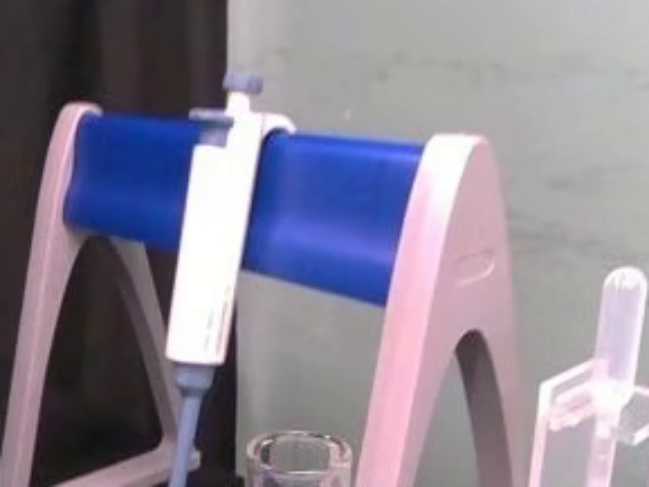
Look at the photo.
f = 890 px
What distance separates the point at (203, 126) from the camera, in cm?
Roughly 41.5 centimetres.
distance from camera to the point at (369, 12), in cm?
Roughly 87.2 centimetres.
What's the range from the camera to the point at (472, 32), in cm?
Roughly 80.7 centimetres.
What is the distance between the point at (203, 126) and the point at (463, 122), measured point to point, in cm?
Roughly 45.4 centimetres.
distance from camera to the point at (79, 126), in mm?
Roughly 546 millimetres.
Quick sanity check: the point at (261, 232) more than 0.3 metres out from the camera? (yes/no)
Yes.
